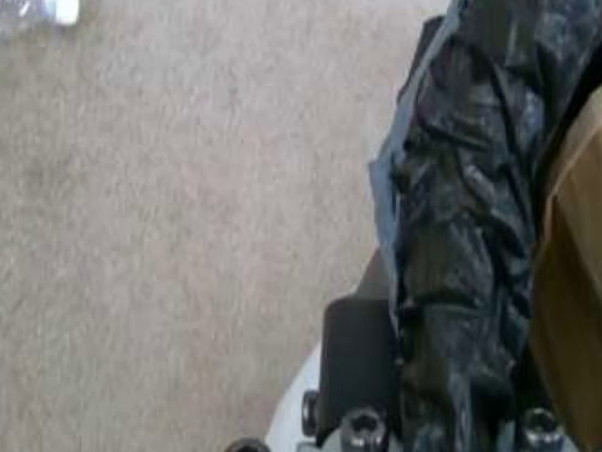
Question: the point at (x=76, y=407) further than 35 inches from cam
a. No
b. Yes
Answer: a.

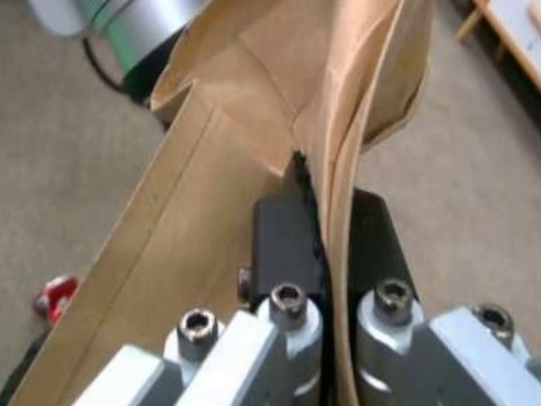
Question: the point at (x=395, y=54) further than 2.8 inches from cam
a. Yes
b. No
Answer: a.

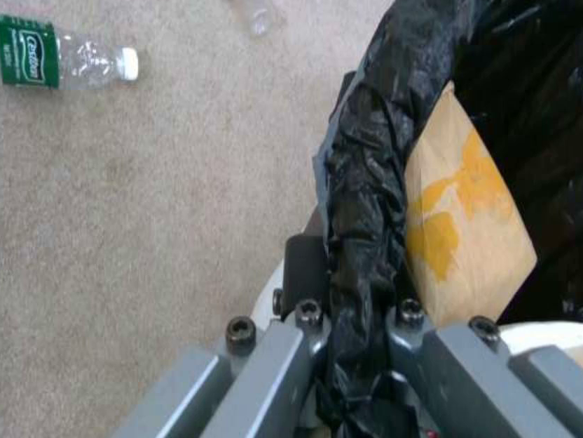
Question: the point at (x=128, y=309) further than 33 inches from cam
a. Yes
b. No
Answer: b.

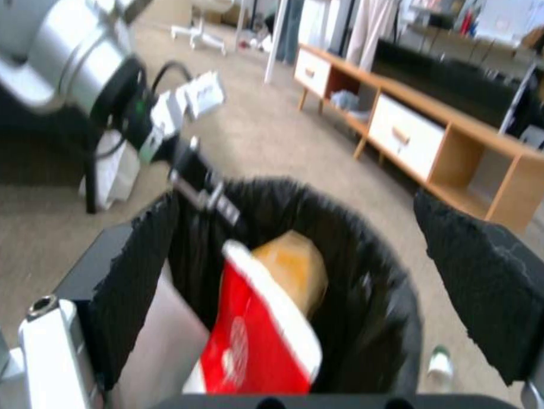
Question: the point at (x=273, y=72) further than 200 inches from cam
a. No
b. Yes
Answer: a.

